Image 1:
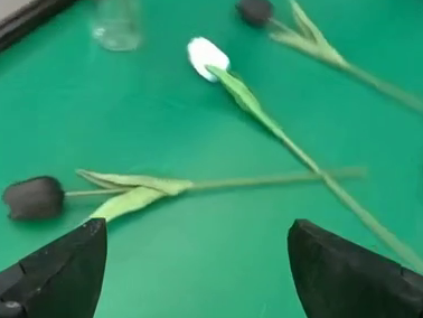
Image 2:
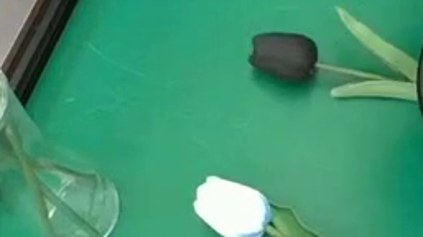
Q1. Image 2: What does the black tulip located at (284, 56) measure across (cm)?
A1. 4.7 centimeters

